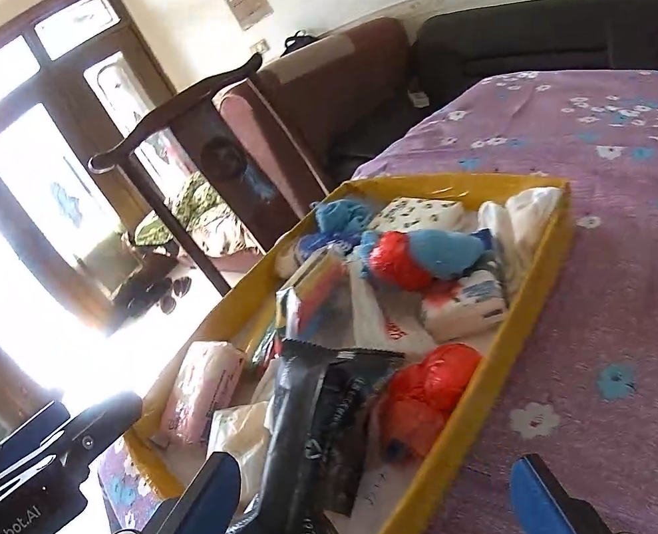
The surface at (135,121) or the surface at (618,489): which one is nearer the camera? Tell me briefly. Should be the surface at (618,489).
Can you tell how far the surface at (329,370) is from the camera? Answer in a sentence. That's 190mm.
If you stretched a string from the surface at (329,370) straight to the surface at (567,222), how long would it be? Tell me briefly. approx 194mm
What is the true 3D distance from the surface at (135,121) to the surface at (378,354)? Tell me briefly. Roughly 3321mm in a straight line.
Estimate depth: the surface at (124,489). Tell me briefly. Maybe 265mm.
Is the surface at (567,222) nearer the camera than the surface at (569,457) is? no
